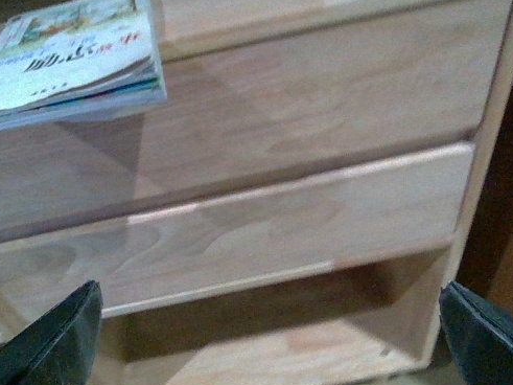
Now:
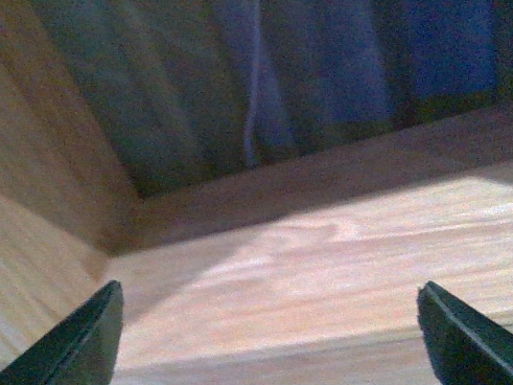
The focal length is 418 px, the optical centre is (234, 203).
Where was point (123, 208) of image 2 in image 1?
out of view
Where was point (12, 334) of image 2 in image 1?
out of view
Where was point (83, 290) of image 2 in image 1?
out of view
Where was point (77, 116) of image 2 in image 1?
out of view
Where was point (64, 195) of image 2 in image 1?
out of view
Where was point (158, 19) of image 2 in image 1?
out of view
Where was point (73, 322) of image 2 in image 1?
on the gripper
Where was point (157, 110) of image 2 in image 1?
out of view
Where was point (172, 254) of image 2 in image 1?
out of view
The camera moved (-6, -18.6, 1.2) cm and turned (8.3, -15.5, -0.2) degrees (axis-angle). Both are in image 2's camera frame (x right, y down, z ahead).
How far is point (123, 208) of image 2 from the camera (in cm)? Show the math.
Same point in image 1: out of view, so can't triangulate
Depth by eye: about 61.6 cm
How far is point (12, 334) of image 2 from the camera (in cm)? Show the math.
Same point in image 1: out of view, so can't triangulate
Depth by eye: about 36.5 cm
